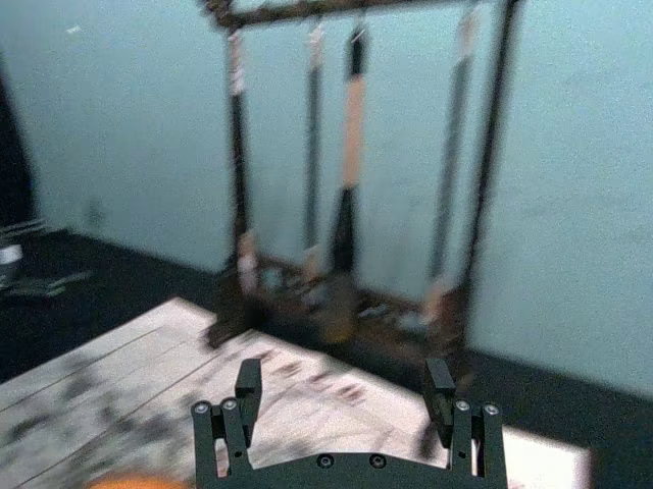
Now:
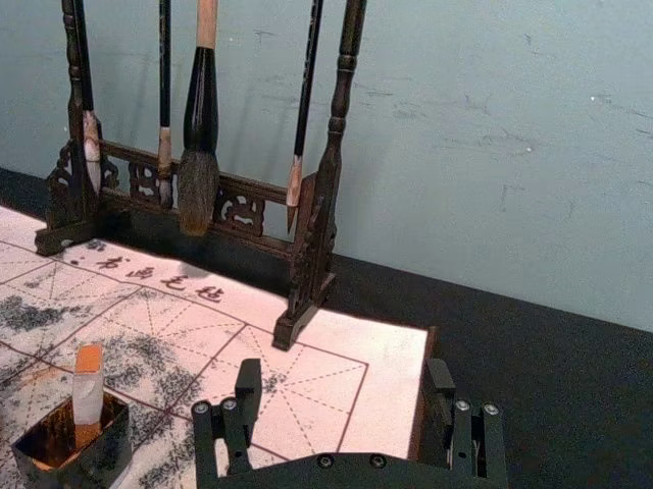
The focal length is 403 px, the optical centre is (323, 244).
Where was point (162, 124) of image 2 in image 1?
[309, 245]
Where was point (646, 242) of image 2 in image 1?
out of view
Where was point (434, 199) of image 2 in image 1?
[576, 293]
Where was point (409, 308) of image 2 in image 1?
[556, 414]
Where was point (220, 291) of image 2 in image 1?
[363, 389]
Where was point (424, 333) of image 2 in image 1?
[578, 450]
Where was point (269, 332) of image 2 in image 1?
[411, 439]
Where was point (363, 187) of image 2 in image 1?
[496, 280]
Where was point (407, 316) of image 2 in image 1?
[555, 425]
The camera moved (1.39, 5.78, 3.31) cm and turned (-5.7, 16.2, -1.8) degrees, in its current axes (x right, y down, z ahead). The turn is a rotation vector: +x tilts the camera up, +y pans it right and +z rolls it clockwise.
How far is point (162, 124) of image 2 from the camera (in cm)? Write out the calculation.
Match in image 1: (309, 245)
Lens distortion: small
Corrected for the turn = (309, 245) rotated by (5.7, -16.2, 1.8) degrees = (191, 201)
Parallax in y = 201 - 124 = 77 px
Pixels from centre = 201 - 244 = -43 px
Depth = (focal length * move down - pixels from centre * move ahead) / parallax = (403 * 5.78 - (-43) * 3.31) / 77 = (2329.34 - (-142.33)) / 77 = 2471.67 / 77 = 32.1 cm
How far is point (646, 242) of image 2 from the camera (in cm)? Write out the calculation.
Match in image 1: out of view, so can't triangulate
Estimated depth ~ 36.7 cm
